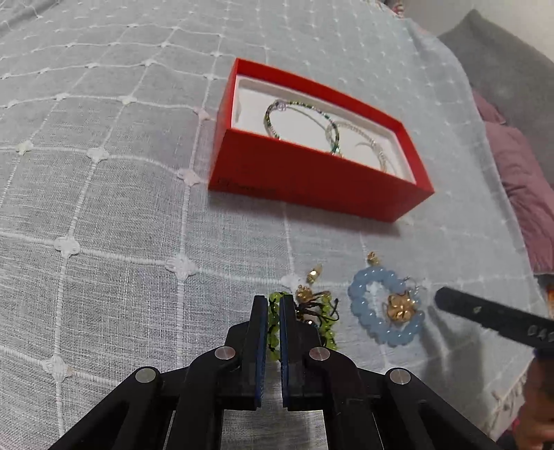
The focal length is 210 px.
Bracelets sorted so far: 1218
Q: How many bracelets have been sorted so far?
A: So far, 1218 bracelets have been sorted.
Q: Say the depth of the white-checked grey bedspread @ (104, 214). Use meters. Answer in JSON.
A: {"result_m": 0.129}
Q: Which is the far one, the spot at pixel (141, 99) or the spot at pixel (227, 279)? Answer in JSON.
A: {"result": "spot at pixel (141, 99)"}
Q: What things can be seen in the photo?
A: Open box, beaded bracelets, patterned cloth, black gripper, a pinkish cloth, part of a hand
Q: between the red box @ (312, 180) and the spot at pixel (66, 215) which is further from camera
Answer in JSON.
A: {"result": "red box @ (312, 180)"}
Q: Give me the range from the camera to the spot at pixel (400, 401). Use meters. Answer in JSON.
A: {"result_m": 0.054}
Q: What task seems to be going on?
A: Sorting bracelets into a box
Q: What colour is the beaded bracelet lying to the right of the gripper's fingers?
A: It is light blue, with a gold flower-shaped piece on it.
